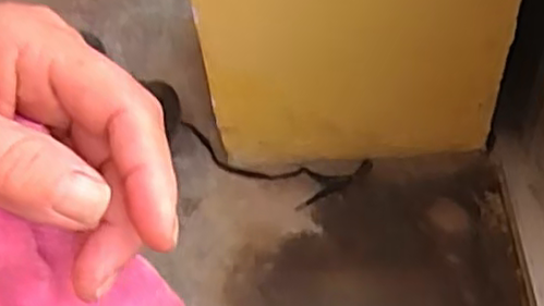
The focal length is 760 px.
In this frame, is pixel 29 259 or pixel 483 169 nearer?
pixel 29 259

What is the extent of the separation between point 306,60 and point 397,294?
213 millimetres

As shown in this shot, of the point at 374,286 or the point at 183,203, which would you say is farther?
the point at 183,203

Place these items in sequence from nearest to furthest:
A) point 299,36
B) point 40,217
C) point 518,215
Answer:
point 40,217, point 299,36, point 518,215

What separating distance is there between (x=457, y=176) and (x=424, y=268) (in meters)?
0.099

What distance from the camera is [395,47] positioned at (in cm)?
61.9

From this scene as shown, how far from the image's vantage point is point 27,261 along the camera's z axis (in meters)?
0.238

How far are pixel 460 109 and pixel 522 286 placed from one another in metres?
0.163

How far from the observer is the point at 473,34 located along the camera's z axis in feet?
1.987

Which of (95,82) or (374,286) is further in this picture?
(374,286)

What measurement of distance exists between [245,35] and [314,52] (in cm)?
5.8

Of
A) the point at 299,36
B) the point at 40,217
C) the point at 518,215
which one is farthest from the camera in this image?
the point at 518,215

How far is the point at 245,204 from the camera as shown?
724 mm

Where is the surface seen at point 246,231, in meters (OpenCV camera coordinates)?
(-0.023, 0.073, 0.707)

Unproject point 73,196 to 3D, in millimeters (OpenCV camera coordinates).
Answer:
(-55, 12, 216)

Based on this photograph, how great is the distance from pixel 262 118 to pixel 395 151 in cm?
13.3

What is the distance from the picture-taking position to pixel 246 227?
71.0cm

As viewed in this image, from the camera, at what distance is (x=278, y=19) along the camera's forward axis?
23.48 inches

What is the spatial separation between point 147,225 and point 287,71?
0.432 metres

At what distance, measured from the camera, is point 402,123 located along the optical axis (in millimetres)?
688

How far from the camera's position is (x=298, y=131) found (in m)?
0.698

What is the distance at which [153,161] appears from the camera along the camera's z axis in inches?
8.70

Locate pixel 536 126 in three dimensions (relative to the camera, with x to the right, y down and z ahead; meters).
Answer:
(0.235, -0.023, 0.669)
